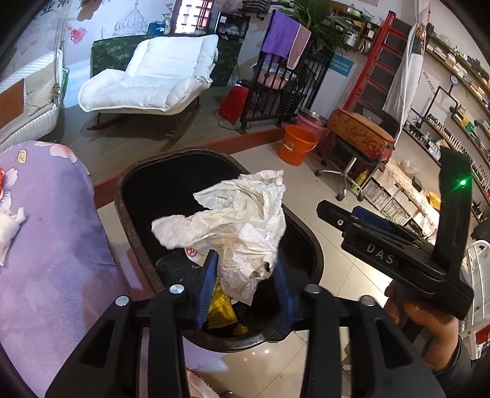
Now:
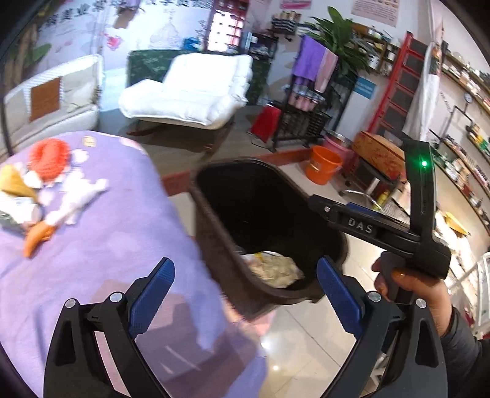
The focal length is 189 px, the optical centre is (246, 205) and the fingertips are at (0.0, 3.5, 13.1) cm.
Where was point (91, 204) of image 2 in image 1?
[15, 239]
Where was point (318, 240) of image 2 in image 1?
[285, 245]
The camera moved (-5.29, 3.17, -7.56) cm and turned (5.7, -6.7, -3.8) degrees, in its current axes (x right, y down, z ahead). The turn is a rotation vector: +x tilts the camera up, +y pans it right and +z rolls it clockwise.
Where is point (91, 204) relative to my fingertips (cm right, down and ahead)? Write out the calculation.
In image 1: (15, 239)
Lens distortion: too large to triangulate
Depth ≈ 18.0 cm
Right of the camera ≈ -19.6 cm
Down from the camera ≈ -0.2 cm
From the fingertips = (right, down, depth) − fingertips = (-19.6, -0.2, 18.0) − (0.0, 3.5, 13.1) = (-19.6, -3.7, 4.9) cm
Between the fingers? no
